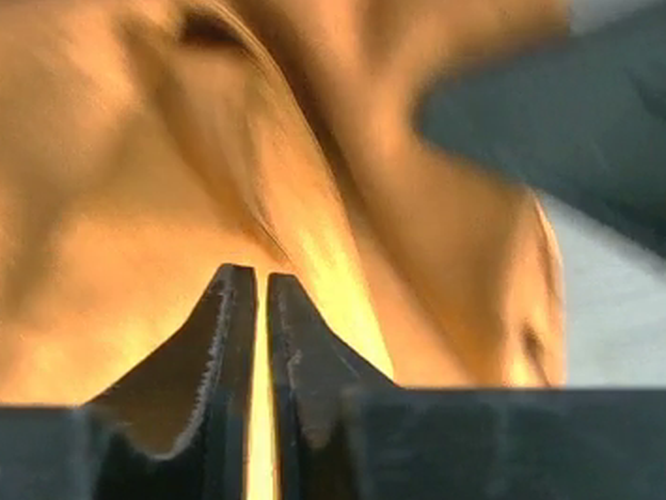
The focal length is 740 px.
Question: Am I, at my fingertips, closer than 4.2 inches to the cloth at (15, 171)?
A. No
B. Yes
Answer: B.

